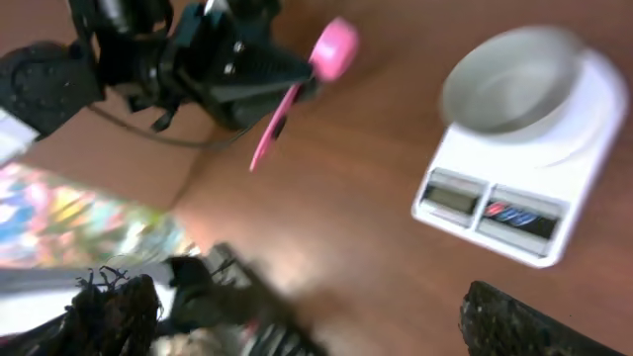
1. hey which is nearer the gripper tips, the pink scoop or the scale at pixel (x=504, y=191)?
The pink scoop, it's closer.
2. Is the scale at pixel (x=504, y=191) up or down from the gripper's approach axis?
Go down.
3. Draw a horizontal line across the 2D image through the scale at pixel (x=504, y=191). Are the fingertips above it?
No.
